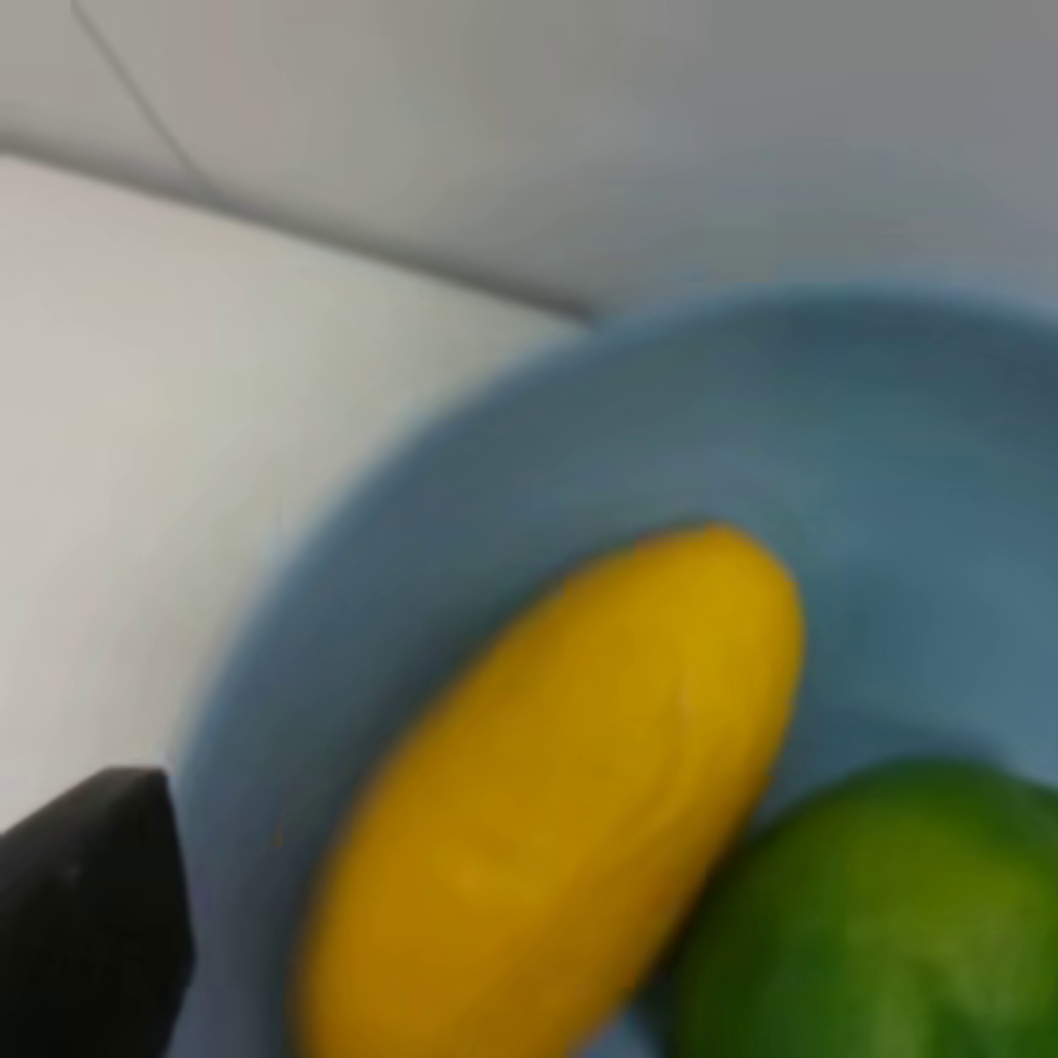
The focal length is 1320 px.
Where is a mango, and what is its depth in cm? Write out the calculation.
Pixel: (552, 794)
Endpoints: (412, 724), (690, 902)
Apparent span = √((690 - 412)² + (902 - 724)²) = 330 px
True span ≈ 5.5 cm
Distance from the camera = focal length · true span / apparent span = 1320 · 5.5 / 330 = 22.0 cm
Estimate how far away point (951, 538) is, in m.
0.245
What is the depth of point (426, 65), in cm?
24.6
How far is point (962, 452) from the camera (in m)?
0.237
